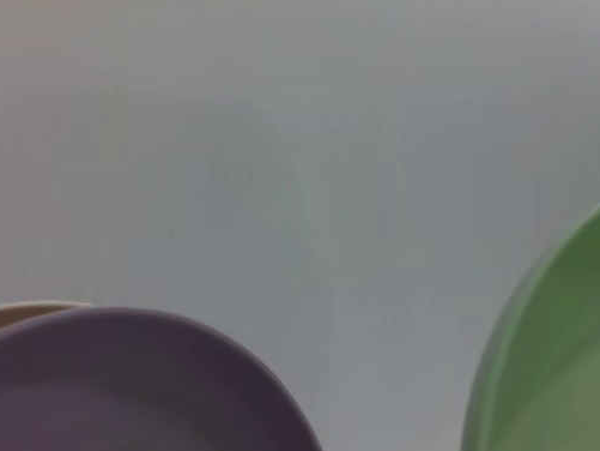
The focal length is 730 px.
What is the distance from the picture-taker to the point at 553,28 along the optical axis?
59.5cm

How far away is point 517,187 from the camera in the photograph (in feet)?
1.93

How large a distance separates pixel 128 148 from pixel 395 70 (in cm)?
20.5

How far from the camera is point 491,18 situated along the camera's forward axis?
1.854 ft

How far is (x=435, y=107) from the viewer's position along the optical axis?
0.55 meters

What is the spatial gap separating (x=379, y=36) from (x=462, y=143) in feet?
0.35

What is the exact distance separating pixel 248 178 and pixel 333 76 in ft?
0.31

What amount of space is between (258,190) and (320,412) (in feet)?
0.54

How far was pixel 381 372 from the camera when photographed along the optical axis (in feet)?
1.77

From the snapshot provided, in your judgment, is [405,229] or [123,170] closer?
[123,170]

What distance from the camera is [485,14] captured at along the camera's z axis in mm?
562

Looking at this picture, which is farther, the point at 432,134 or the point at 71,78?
the point at 432,134

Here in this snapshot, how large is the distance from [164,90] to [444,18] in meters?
0.23

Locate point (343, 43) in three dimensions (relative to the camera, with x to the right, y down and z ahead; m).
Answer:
(0.030, -0.125, 0.504)

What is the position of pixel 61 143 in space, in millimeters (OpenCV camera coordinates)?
(-137, -47, 416)

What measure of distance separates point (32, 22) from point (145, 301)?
0.17 m

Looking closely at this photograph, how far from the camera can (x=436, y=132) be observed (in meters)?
0.55

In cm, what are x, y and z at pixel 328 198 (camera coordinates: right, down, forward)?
(2.0, -1.9, 50.6)

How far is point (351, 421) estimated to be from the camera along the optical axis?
52.8 centimetres

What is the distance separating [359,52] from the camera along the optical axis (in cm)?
51.1

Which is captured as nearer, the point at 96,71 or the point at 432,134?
the point at 96,71
